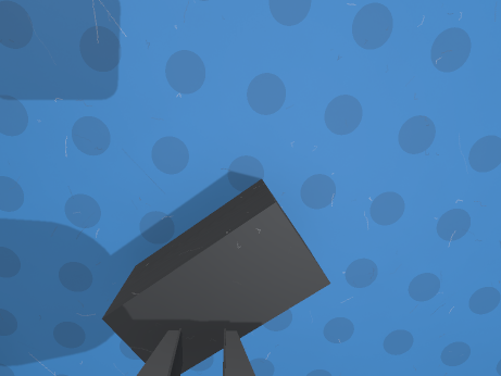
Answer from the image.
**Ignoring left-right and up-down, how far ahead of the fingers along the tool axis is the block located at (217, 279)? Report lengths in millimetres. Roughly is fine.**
Roughly 5mm ahead of the tips.

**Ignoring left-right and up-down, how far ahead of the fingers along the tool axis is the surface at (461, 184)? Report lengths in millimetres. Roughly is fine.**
Roughly 58mm ahead of the tips.

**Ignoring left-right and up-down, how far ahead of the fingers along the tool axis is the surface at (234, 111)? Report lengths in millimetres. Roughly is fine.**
Roughly 57mm ahead of the tips.

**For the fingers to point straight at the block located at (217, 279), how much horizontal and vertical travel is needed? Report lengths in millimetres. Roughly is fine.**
6mm to the right and 27mm up should do it.

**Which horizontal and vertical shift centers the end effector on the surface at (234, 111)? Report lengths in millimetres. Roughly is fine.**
Approximately 13mm to the right and 91mm up.

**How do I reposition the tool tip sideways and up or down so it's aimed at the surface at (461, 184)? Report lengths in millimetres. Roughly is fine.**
I'd say 133mm to the right and 55mm up.

